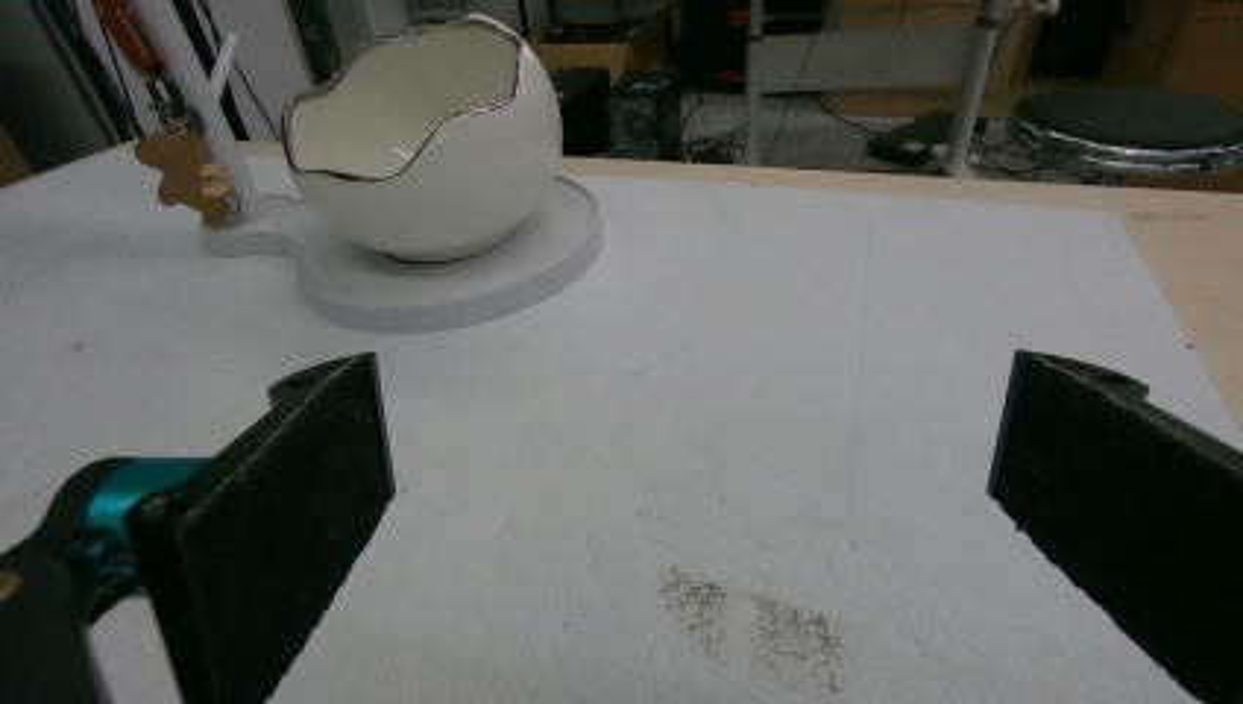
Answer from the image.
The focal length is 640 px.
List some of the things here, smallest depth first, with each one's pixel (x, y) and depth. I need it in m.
1. white ceramic bowl: [435, 142]; 0.266 m
2. white round stand: [353, 286]; 0.316 m
3. brown wooden bear: [180, 159]; 0.356 m
4. black round stool: [1109, 130]; 0.923 m

